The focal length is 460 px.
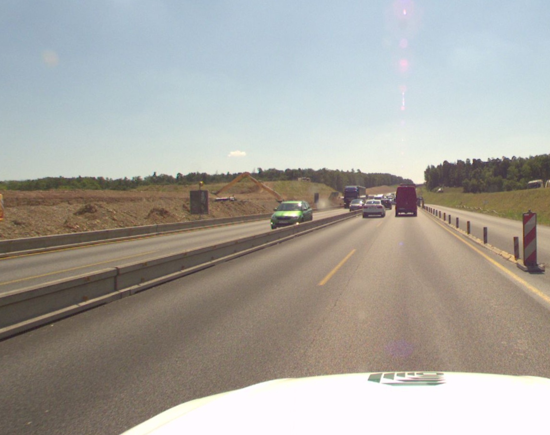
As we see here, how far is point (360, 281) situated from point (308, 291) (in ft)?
3.71

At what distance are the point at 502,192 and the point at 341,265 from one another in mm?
64024

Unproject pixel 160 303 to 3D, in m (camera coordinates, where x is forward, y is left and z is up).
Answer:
(7.96, 1.61, -1.29)

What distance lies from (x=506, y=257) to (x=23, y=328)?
31.4 feet

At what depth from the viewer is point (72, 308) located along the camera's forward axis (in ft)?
24.2

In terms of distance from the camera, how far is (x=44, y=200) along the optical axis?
60543 mm

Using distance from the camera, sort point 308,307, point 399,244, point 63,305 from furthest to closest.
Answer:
point 399,244 > point 63,305 > point 308,307

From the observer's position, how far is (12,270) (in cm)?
1316

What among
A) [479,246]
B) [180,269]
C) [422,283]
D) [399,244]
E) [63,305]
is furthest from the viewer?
[399,244]

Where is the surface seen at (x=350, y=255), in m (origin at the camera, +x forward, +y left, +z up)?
(12.92, -2.17, -1.04)

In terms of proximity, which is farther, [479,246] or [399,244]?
[399,244]

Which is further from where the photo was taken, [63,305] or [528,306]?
[63,305]

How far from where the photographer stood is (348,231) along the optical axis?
22701 mm

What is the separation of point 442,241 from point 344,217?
62.3 ft

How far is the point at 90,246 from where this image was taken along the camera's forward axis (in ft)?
64.4

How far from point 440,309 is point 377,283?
2316 millimetres

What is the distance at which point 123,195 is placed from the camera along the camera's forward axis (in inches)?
3005

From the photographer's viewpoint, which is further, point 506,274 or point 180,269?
point 180,269

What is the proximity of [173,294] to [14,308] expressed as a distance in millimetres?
2403

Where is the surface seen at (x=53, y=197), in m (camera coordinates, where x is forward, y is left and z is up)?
(62.74, 24.14, 2.51)

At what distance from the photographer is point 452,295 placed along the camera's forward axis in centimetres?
690

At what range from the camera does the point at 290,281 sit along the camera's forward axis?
9050 millimetres

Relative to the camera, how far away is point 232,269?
36.3ft
